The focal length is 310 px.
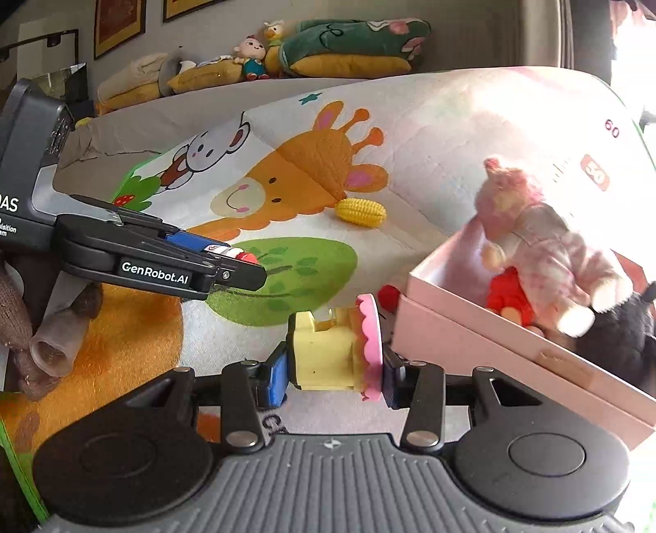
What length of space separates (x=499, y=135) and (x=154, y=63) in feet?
5.852

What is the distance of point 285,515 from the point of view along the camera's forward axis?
0.038 metres

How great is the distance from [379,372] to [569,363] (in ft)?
0.361

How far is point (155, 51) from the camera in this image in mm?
1239

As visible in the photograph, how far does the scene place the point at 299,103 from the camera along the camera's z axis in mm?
489

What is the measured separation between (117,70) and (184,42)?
0.731m

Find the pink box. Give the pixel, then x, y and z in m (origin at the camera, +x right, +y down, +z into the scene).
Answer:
[472, 349], at (0.083, 0.044, 0.166)

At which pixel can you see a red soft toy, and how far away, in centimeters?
[509, 297], 20.1 centimeters

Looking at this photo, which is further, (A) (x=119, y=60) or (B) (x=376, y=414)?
(A) (x=119, y=60)

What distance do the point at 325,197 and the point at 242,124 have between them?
286 mm

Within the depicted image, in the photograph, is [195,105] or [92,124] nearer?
[195,105]

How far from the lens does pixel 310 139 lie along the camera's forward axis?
0.452m

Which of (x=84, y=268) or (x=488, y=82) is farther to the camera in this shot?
(x=488, y=82)

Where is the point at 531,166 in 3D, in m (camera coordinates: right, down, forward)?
(0.258, -0.143, 0.318)

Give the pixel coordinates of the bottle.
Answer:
(230, 253)

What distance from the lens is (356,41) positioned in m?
0.790

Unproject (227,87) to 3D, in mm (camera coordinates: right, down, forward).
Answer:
(-447, -798, 1062)

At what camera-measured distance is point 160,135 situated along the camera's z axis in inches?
49.52

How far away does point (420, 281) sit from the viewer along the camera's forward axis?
0.582 feet

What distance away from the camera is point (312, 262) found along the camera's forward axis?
30.9 centimetres
